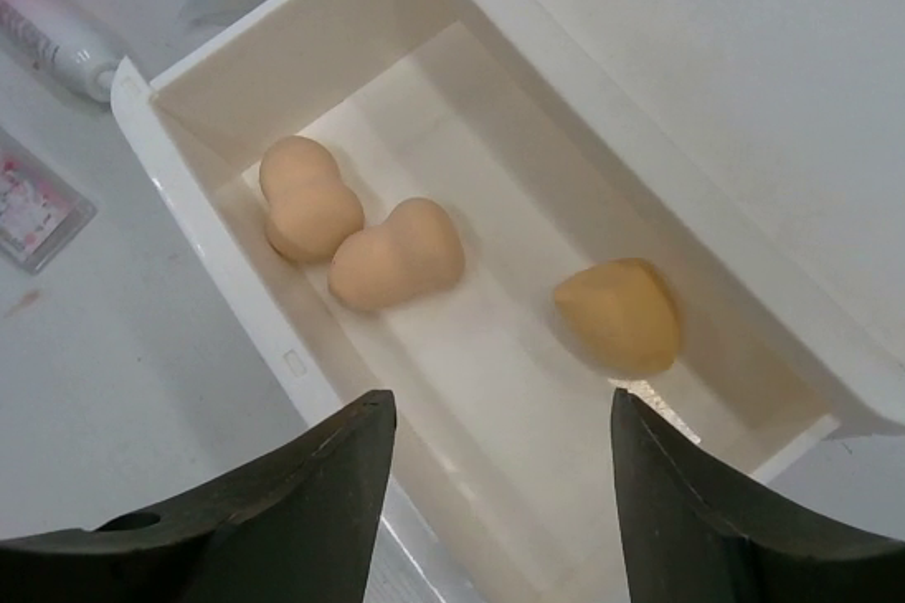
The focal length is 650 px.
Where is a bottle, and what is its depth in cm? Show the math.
Location: (63, 42)
Edge pixels: (33, 58), (72, 2)
Apparent size = √((72 - 33)² + (58 - 2)²) = 68 px
Actual size ≈ 5.1 cm
Distance = focal length · actual size / apparent size = 650 · 5.1 / 68 = 48.7 cm
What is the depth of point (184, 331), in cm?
44.4
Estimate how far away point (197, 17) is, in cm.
49.4
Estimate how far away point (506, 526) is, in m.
0.260
